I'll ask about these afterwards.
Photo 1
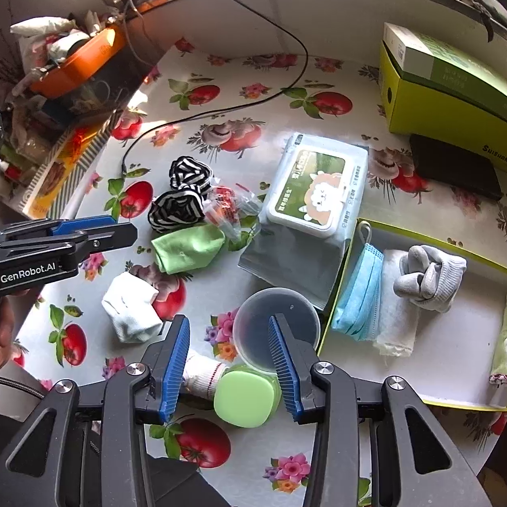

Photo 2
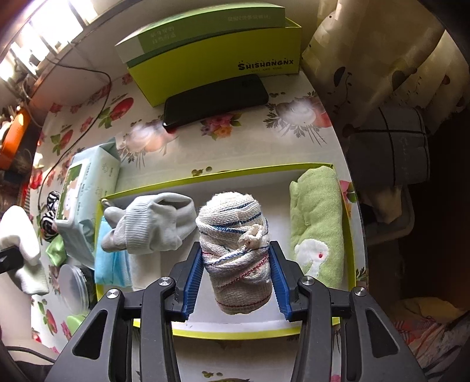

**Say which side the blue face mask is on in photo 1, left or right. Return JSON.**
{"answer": "right"}

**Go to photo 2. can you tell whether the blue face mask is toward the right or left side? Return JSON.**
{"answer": "left"}

